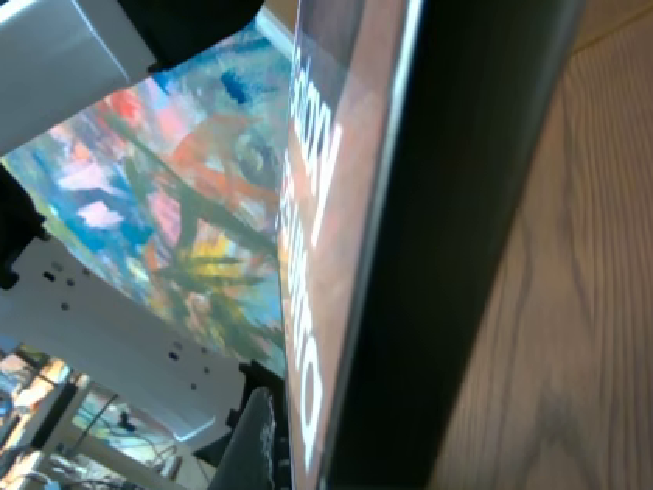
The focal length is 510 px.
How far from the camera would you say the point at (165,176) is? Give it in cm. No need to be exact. 115 cm
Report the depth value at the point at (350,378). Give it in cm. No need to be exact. 5 cm
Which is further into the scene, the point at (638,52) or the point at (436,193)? the point at (638,52)
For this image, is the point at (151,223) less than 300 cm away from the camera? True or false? true
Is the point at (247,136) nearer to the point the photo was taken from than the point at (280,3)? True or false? false
